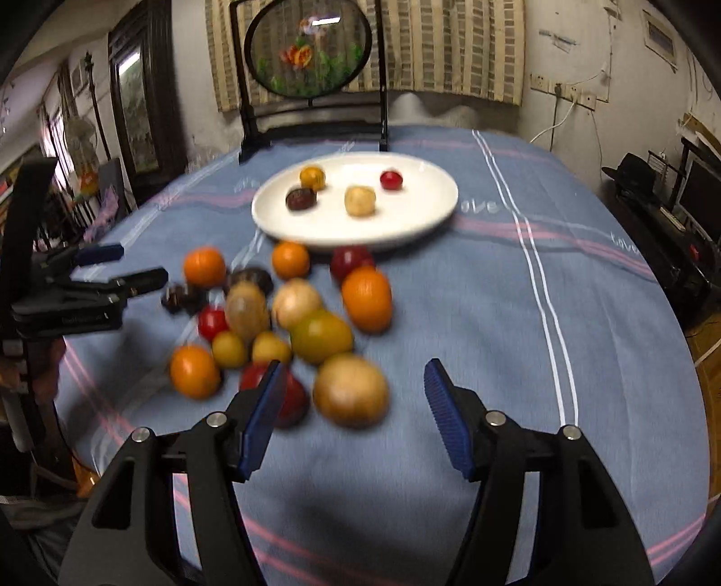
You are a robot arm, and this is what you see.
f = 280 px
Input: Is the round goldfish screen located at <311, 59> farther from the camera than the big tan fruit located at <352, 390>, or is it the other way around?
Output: round goldfish screen
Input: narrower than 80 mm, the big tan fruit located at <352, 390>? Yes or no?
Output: yes
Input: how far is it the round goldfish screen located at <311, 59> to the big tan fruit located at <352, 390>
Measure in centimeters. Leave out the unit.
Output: 65.8
